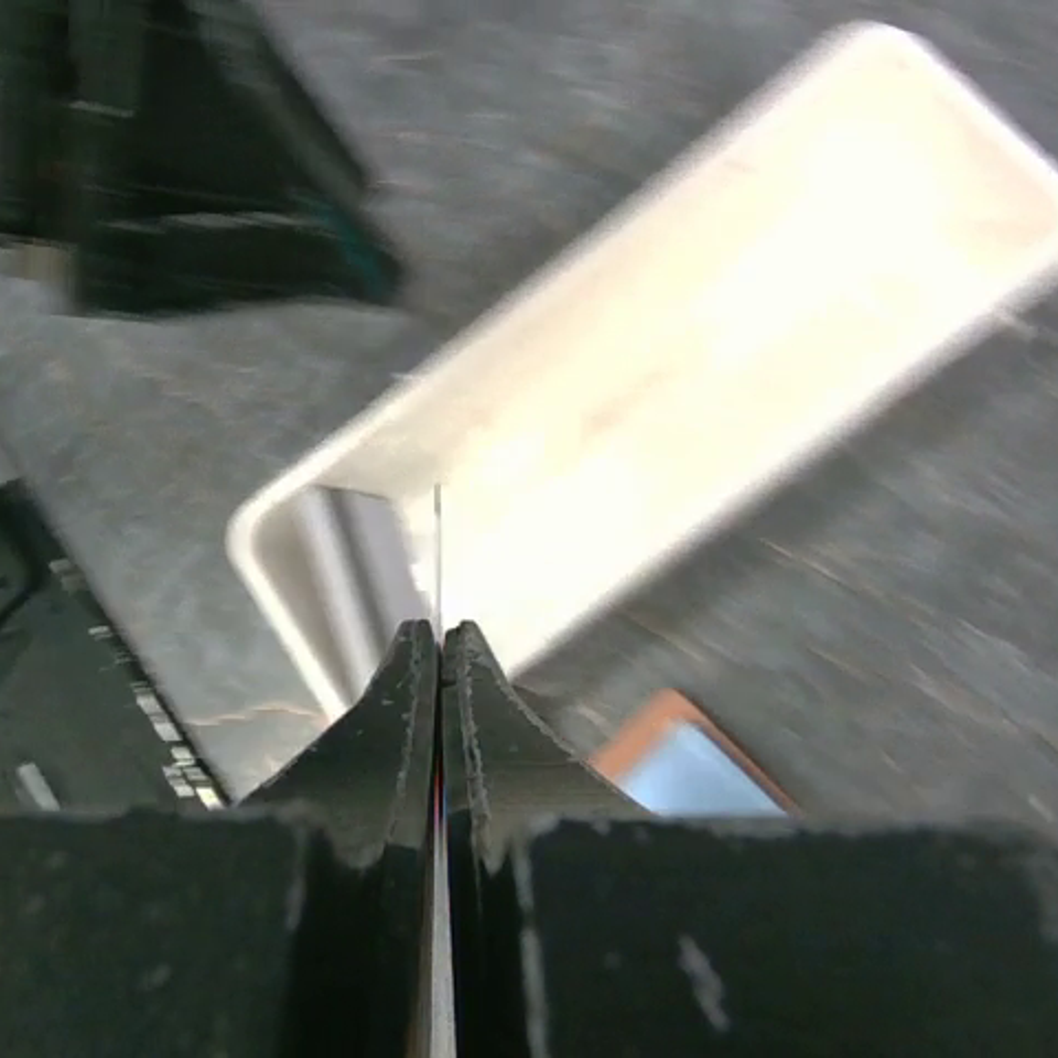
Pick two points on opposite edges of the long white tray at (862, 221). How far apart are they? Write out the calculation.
Actual size ≈ 28.9 cm
Opposite edges: (280, 635), (1004, 117)
Size in the image = sqrt((1004 - 280)^2 + (635 - 117)^2) = 890 px
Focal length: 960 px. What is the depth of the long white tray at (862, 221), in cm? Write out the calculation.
Distance = focal length * actual size / size in the image = 960 * 28.9 / 890 = 31.2 cm
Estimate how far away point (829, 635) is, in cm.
32.6
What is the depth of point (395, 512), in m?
0.374
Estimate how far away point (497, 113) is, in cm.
39.3
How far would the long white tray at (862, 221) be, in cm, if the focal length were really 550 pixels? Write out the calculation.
Distance = focal length * actual size / size in the image = 550 * 28.9 / 890 = 17.9 cm
